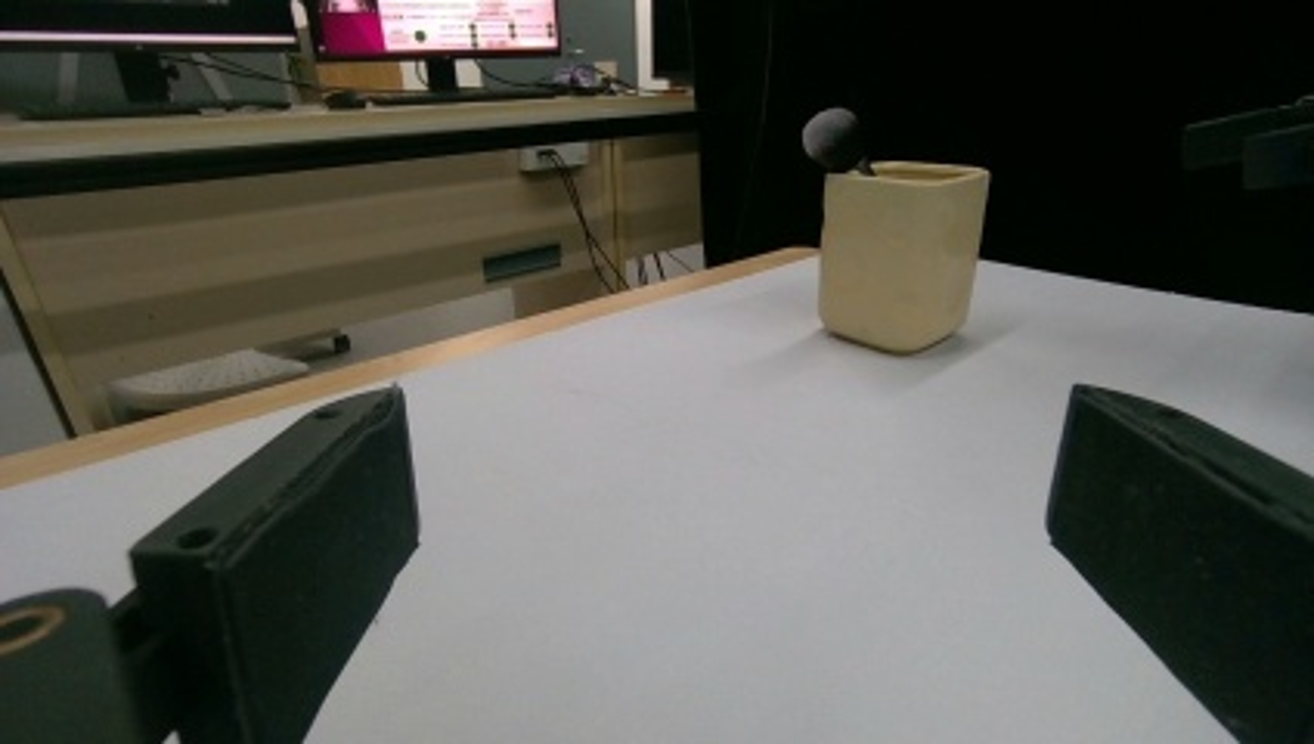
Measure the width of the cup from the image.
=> About 9.5 cm.
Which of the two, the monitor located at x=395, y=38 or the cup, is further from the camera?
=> The monitor.
